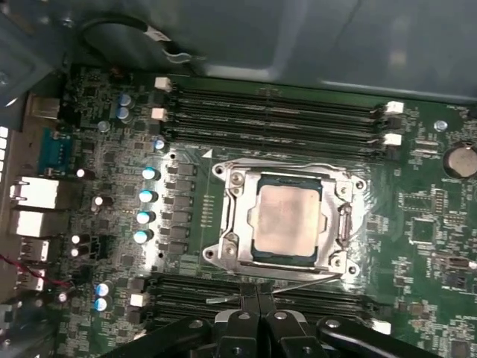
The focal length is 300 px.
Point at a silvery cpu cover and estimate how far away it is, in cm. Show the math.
Location: (240, 212)
Edge pixels: (223, 213), (354, 227)
Apparent size = sqrt((354 - 223)**2 + (227 - 213)**2) = 132 px
Actual size ~ 8.5 cm
Depth = focal length * actual size / apparent size = 300 * 8.5 / 132 = 19.3 cm
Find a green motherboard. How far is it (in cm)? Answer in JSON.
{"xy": [425, 224], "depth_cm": 19.5}
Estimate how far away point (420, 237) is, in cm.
19.5
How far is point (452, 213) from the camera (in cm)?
19.6
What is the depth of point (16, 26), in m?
0.13
